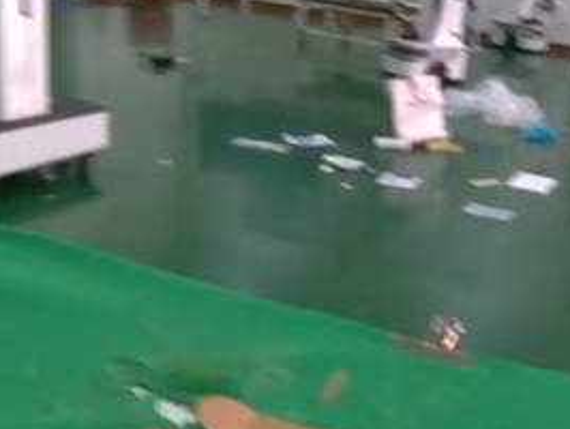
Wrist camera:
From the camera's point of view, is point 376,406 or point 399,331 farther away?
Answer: Point 399,331
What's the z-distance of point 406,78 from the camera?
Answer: 13.2 feet
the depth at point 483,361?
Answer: 2.3 feet
